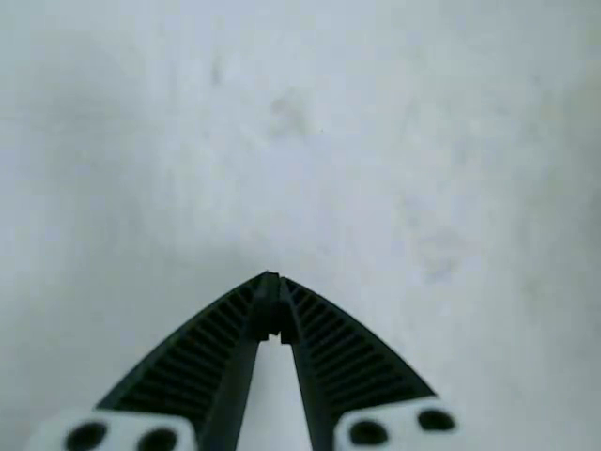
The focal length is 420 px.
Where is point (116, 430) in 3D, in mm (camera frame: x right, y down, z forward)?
(-31, 35, 71)

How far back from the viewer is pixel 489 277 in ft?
0.477

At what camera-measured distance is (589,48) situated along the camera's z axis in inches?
6.13

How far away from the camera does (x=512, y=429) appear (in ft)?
0.445

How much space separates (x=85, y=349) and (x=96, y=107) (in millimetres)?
100

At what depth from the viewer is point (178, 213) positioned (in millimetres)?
167

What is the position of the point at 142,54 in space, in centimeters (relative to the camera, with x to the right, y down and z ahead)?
(-6.9, -7.4, 18.4)

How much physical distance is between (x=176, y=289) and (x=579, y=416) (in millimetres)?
143

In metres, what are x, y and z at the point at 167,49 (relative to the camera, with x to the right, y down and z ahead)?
(-0.057, -0.075, 0.183)

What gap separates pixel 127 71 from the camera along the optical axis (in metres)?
0.184

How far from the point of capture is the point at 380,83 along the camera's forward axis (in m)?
0.165

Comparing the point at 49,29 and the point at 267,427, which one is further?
the point at 49,29

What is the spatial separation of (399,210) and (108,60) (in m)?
0.141

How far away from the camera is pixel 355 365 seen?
9.4cm

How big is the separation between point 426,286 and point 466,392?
1.42 inches

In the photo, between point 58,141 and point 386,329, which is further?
point 58,141

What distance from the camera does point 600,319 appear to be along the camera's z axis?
0.453 ft

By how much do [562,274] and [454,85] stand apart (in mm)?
78

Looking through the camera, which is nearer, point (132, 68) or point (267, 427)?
point (267, 427)

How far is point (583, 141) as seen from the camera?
14.9cm

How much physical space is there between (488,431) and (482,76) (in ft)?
0.407
